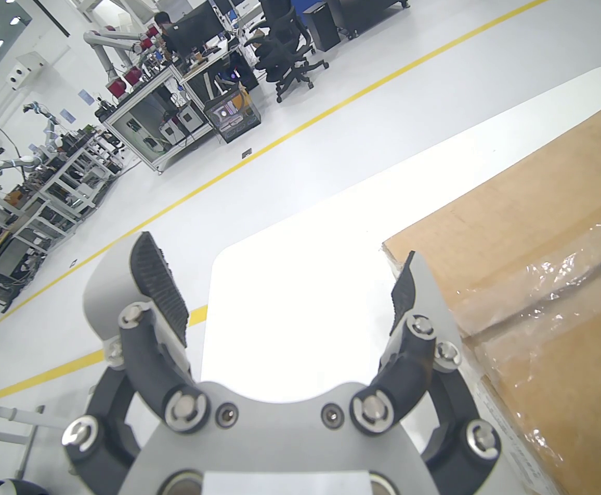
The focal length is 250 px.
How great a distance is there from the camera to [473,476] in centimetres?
6.7

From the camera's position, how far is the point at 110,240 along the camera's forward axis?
270.5 cm

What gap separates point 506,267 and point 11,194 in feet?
21.027

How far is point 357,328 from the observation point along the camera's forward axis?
399mm

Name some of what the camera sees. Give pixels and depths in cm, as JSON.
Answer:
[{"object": "box", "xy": [530, 255], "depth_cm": 20.3}]

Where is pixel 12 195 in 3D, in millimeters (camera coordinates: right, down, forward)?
(-5099, -911, 3703)

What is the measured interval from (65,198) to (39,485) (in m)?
4.200

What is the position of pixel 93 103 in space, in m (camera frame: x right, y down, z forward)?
(-4.830, -3.377, 5.121)

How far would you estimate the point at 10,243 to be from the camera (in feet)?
11.736

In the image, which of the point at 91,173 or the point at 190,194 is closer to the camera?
the point at 190,194

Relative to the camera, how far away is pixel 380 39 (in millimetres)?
2512

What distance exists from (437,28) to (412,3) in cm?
112.5

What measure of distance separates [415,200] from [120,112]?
3.511 m

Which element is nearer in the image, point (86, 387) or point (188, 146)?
point (86, 387)

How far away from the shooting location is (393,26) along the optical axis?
2.555 meters

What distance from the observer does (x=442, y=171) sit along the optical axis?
0.490 meters

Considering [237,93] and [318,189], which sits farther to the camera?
[237,93]

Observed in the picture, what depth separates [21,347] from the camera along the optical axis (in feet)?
7.421
